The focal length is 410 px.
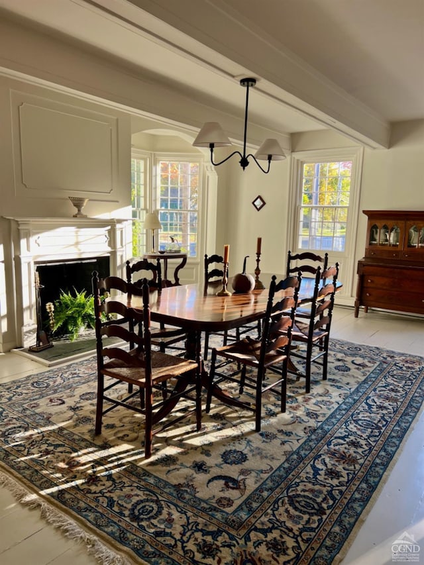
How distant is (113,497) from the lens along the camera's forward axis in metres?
2.05

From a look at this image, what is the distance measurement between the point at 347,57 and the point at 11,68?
275 centimetres

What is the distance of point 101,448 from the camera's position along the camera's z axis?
97.8 inches

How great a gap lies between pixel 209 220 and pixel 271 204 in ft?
3.71

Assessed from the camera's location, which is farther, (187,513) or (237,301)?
(237,301)

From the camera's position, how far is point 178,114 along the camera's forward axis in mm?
4551

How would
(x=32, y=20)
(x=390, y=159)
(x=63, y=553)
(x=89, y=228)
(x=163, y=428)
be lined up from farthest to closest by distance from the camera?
(x=390, y=159)
(x=89, y=228)
(x=32, y=20)
(x=163, y=428)
(x=63, y=553)

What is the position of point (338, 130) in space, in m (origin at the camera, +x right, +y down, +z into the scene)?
(1.58, -1.89, 5.12)

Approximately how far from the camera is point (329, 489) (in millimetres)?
2166

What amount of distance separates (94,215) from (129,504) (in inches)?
140

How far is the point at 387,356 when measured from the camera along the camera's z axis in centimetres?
429

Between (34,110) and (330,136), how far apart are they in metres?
4.47

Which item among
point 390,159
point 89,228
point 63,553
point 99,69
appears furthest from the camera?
point 390,159

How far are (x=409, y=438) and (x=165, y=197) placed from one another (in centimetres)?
558

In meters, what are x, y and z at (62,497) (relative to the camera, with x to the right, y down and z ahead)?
(-0.74, 1.07, 2.04)

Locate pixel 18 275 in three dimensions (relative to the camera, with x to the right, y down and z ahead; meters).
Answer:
(-1.96, -0.07, 4.14)

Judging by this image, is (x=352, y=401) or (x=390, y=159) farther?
(x=390, y=159)

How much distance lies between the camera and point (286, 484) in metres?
2.20

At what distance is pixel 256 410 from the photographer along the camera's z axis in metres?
2.75

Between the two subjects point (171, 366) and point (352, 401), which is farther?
point (352, 401)

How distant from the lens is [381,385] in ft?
11.5

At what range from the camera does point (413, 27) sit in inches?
117

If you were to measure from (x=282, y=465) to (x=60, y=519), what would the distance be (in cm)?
120
